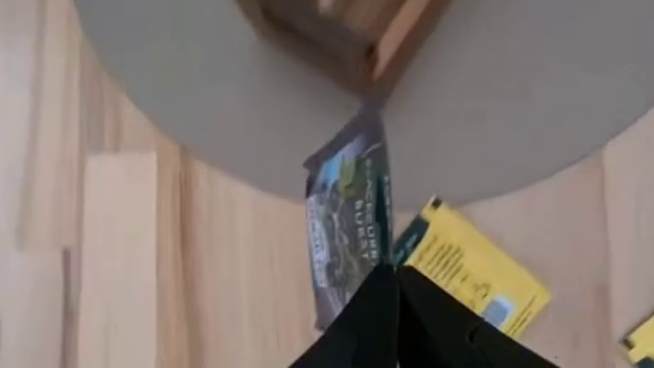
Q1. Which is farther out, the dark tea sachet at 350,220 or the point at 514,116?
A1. the point at 514,116

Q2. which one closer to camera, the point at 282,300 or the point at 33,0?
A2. the point at 282,300

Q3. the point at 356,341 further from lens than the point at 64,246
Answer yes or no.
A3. no

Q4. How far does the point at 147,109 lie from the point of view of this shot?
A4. around 25.6 centimeters

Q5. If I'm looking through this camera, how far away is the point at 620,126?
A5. around 22.0 centimeters

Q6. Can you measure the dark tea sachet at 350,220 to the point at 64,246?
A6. around 19.3 centimeters

